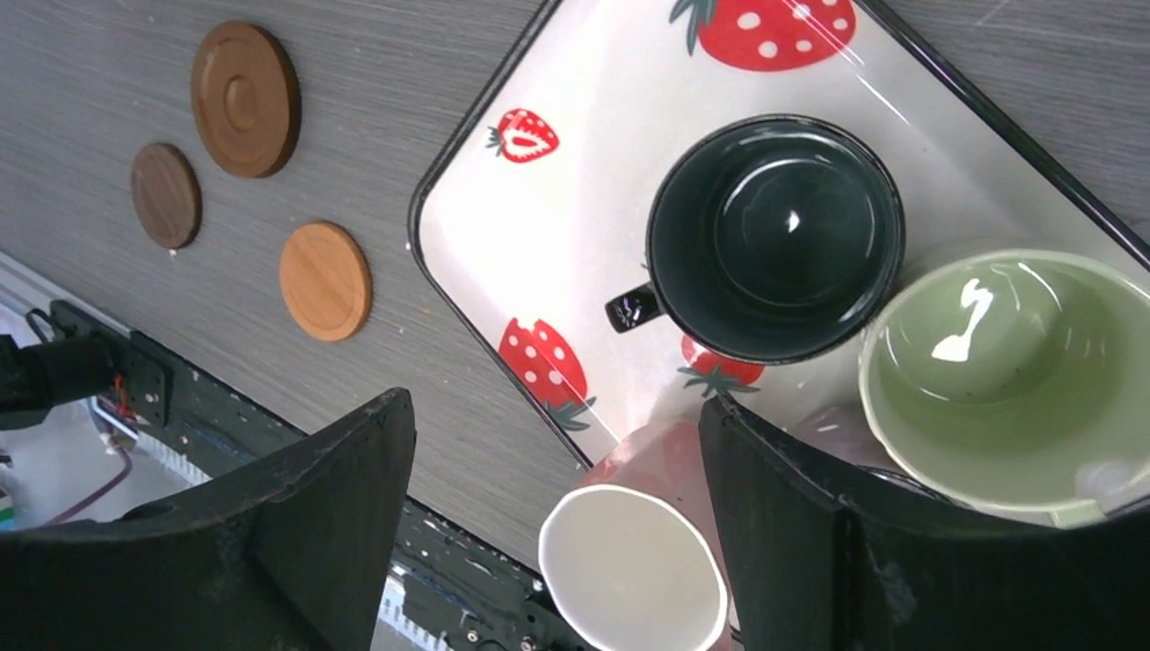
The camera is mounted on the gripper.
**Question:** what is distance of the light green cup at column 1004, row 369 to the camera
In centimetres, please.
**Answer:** Approximately 25.5 centimetres.

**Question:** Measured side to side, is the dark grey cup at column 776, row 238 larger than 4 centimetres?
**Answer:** Yes.

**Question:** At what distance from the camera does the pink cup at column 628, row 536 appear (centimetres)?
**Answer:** Approximately 25.2 centimetres.

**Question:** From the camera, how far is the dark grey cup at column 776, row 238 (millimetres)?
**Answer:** Approximately 288 millimetres.

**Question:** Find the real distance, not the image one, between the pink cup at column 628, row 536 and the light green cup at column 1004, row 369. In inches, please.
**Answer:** Approximately 7.1 inches.

